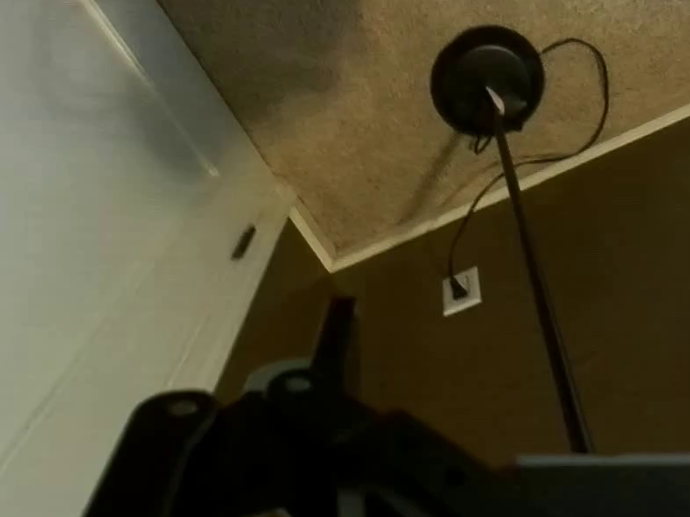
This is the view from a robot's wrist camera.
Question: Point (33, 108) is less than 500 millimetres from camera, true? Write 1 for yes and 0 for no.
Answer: 0

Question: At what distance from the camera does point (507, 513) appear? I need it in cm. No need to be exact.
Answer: 7 centimetres

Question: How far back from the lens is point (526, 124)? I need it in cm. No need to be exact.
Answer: 119 centimetres

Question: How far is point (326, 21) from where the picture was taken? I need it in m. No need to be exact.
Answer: 1.14 metres

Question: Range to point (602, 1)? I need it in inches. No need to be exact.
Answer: 41 inches

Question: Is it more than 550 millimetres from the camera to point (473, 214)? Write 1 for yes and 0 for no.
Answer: 1

